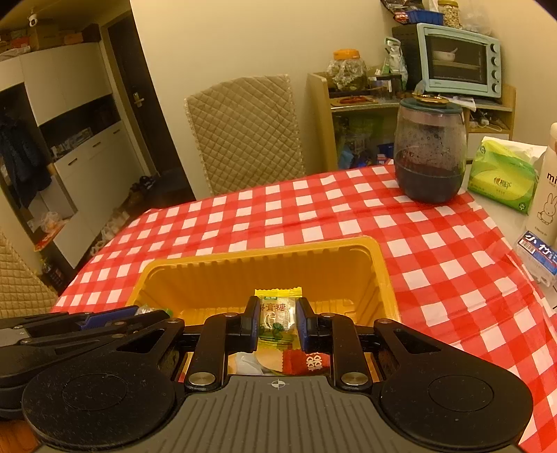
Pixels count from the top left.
Seen from the camera, the yellow-wrapped candy at pixel x=277, y=315 lies at a depth of 13 cm.
The distance from the camera to the spot at x=73, y=190 comes out to 170 cm.
The distance from the camera to the red packet at pixel x=306, y=362 is 21 cm.
